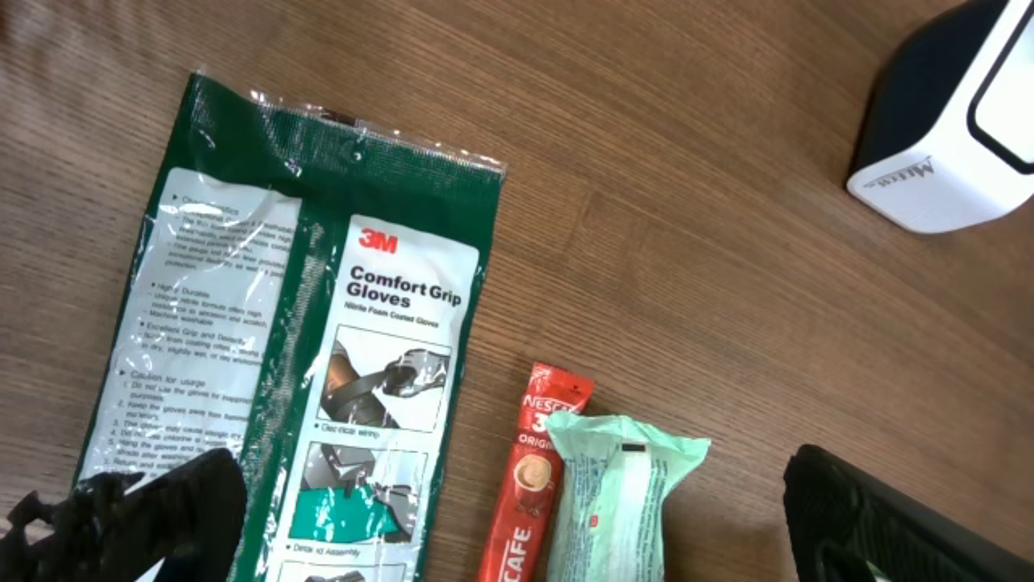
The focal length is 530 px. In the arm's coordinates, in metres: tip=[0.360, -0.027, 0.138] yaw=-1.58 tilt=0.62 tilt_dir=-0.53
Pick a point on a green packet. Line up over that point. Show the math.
Green packet: pixel (311, 259)
Spot straight below the gripper: (408, 394)
Error right in the image ≈ -0.041 m
Error up in the image ≈ 0.056 m
Image right, in the arm's axes = (cos(yaw), sin(yaw)) = (cos(-1.58), sin(-1.58)) = (-0.009, -1.000)
Image up, in the arm's axes = (-sin(yaw), cos(yaw)) = (1.000, -0.009)
Move = error right * image right + error up * image up = -0.041 * (-0.009, -1.000) + 0.056 * (1.000, -0.009) = (0.056, 0.040) m
Goal = tip + move = (0.360, -0.027) + (0.056, 0.040) = (0.416, 0.013) m
Length of the move = sqrt(0.056^2 + 0.040^2) = 0.069 m
Lined up before moving (within 0.02 m)? 0.069 >= 0.02, so no
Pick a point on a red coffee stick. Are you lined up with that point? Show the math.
Red coffee stick: pixel (558, 388)
Spot straight below the gripper: (408, 394)
Error right in the image ≈ 0.072 m
Error up in the image ≈ 0.000 m
Image right, in the arm's axes = (cos(yaw), sin(yaw)) = (cos(-1.58), sin(-1.58)) = (-0.009, -1.000)
Image up, in the arm's axes = (-sin(yaw), cos(yaw)) = (1.000, -0.009)
Move = error right * image right + error up * image up = 0.072 * (-0.009, -1.000) + 0.000 * (1.000, -0.009) = (-0.001, -0.072) m
Goal = tip + move = (0.360, -0.027) + (-0.001, -0.072) = (0.359, -0.099) m
Length of the move = sqrt((-0.001)^2 + (-0.072)^2) = 0.072 m
Lined up (within 0.02 m)? 0.072 >= 0.02, so no
